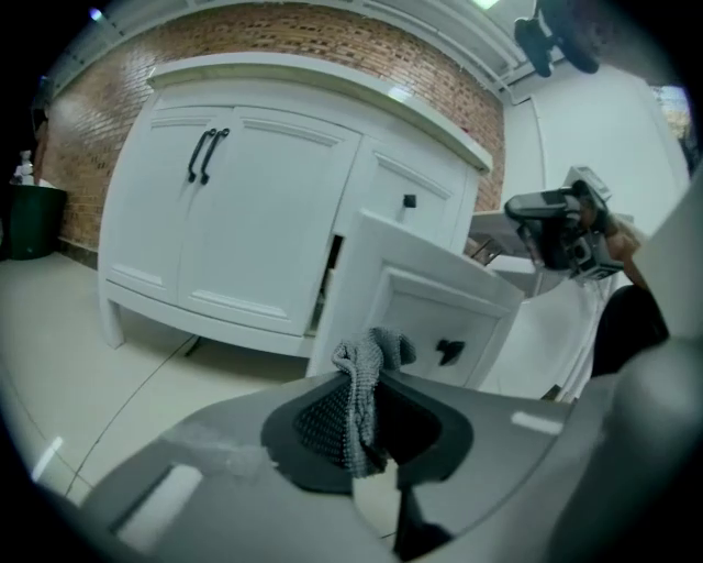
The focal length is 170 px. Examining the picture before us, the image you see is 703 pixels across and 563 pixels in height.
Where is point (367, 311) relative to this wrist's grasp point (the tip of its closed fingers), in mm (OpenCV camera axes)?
(1, -32, 14)

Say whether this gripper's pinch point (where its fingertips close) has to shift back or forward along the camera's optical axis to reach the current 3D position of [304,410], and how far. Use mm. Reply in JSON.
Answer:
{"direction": "back", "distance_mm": 54}

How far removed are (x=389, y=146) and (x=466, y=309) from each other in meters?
0.358

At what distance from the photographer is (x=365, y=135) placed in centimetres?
28.1

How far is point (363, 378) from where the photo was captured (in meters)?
0.090

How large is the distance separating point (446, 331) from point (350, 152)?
1.177 ft

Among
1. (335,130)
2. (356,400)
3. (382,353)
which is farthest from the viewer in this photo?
(335,130)

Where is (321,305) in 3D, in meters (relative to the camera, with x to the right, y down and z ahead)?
(-0.071, 0.045, 0.340)

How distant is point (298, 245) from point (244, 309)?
0.167m

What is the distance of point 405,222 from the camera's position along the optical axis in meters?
0.355

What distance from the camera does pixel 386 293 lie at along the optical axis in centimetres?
12.4

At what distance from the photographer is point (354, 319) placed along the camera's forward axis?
0.122 metres

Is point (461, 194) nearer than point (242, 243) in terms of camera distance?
No

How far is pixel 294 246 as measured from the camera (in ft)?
1.000

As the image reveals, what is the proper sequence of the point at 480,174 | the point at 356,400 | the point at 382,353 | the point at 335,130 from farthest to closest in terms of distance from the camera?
the point at 480,174 → the point at 335,130 → the point at 382,353 → the point at 356,400

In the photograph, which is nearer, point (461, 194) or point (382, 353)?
point (382, 353)

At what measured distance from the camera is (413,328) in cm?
14.8

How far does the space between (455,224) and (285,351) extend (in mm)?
520

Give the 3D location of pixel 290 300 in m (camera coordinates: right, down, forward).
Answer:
(-0.132, 0.034, 0.322)

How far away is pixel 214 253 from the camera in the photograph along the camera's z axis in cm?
26.3

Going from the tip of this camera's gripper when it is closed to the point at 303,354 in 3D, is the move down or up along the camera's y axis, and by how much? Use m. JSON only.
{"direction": "down", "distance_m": 0.104}

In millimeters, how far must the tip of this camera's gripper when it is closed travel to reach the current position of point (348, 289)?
51

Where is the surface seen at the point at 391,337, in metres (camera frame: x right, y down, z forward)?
(0.025, 0.036, 0.109)

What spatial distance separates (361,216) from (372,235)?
15mm

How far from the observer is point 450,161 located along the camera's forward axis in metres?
0.344

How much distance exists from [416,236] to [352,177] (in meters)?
0.260

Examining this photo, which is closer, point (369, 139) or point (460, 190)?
point (369, 139)
